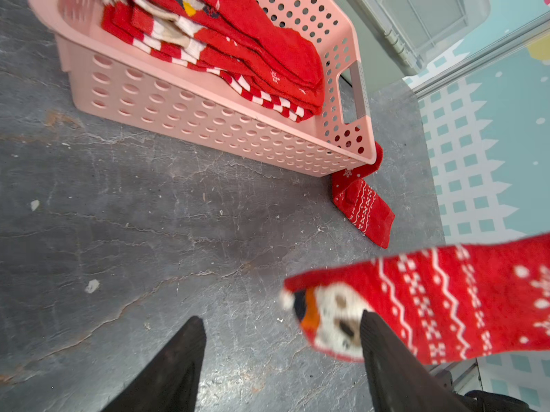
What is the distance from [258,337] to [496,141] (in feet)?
2.640

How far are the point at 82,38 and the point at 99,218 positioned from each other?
4.20 inches

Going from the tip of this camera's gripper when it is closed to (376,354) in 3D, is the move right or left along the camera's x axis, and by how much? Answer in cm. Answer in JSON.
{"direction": "right", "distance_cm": 3.3}

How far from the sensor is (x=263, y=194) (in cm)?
26.5

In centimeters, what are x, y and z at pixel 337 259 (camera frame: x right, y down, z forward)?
(8.8, 7.0, 32.4)

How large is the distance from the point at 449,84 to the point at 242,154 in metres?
0.856

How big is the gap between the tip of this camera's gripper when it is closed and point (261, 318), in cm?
14.7

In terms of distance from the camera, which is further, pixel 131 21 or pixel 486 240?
pixel 486 240

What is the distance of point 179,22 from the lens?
19.3 cm

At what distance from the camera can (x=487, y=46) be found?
2.133 feet

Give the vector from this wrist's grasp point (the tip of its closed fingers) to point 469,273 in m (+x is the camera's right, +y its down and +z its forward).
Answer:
(0.105, -0.013, 0.029)

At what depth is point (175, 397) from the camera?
7.9 centimetres

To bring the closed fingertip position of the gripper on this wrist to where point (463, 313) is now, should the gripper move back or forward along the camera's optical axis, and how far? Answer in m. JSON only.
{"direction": "forward", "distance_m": 0.028}

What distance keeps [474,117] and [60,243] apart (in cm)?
94.5

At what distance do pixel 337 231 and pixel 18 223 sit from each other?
315mm

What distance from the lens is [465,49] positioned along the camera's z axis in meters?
0.664

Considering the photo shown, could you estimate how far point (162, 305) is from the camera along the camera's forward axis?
182 millimetres

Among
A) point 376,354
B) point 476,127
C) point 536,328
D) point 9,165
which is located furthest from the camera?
point 476,127

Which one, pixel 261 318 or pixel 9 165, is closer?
pixel 9 165

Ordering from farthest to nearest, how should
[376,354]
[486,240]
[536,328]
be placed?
[486,240], [536,328], [376,354]

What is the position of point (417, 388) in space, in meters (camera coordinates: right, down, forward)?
(0.037, 0.045, 0.060)

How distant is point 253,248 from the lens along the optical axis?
0.793ft

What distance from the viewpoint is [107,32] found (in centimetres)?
19.1

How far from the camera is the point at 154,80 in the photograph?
0.138 m

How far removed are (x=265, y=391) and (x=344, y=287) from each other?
6.05 inches

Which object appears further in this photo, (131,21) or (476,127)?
(476,127)

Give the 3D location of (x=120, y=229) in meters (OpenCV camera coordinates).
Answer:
(-0.114, 0.016, 0.175)
